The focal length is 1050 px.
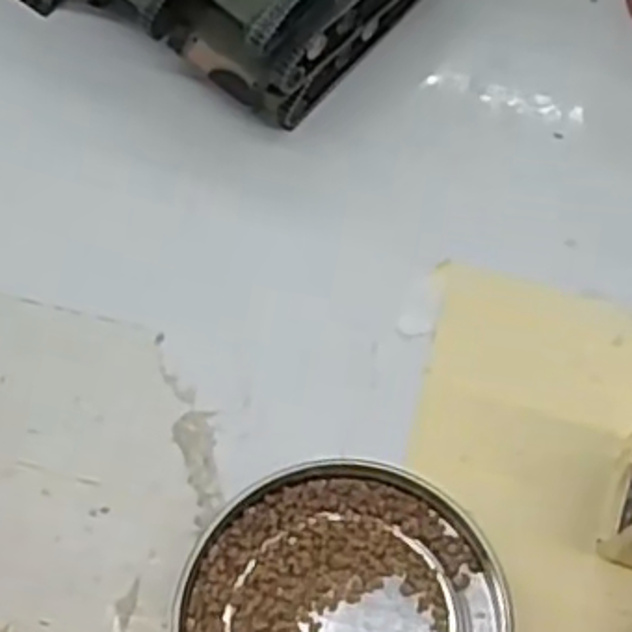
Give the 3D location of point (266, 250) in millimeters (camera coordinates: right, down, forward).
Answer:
(-14, -19, 308)

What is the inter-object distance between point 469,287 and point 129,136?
0.12 m

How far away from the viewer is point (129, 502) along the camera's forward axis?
27.4 cm

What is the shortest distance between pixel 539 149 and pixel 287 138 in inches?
3.04

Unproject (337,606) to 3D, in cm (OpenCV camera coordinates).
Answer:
(0.5, 7.3, 26.0)

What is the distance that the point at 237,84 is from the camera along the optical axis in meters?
0.31

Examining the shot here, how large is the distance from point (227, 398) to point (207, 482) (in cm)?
2.4

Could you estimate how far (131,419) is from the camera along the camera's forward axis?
0.929ft

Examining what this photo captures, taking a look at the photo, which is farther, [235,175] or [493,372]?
[235,175]

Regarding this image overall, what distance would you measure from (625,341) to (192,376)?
0.12m

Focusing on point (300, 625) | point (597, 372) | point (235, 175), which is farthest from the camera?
point (235, 175)

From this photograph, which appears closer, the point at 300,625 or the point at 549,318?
the point at 300,625

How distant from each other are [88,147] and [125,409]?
0.09 metres

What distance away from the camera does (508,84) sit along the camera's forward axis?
33.1cm

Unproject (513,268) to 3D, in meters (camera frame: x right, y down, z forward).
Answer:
(0.057, -0.014, 0.303)

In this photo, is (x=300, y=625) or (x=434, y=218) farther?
(x=434, y=218)

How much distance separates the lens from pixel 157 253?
307mm

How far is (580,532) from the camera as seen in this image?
26.7cm

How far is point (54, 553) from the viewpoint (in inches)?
10.55

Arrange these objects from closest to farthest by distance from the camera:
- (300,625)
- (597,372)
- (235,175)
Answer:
(300,625), (597,372), (235,175)

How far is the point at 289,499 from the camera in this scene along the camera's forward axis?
269 mm

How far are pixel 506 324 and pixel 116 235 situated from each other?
0.383 feet

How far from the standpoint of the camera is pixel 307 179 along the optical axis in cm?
31.7
